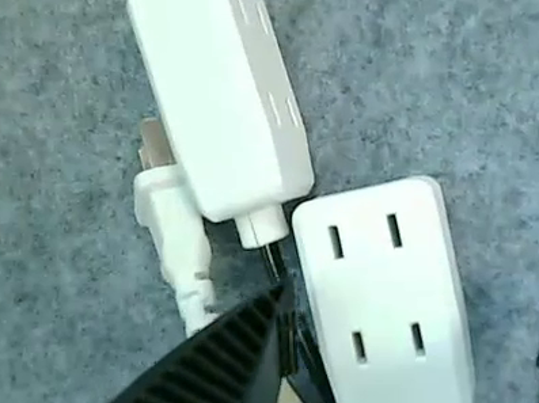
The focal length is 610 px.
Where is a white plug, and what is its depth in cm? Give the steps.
Location: (374, 244)
Edge pixels: (318, 335), (463, 304)
Apparent size = √((463 − 318)² + (335 − 304)²) = 148 px
Physical size ≈ 2.9 cm
Depth = focal length × physical size / apparent size = 610 × 2.9 / 148 = 12.0 cm
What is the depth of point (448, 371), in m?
0.119
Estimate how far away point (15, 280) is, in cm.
16.4
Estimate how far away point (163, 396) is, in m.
0.094
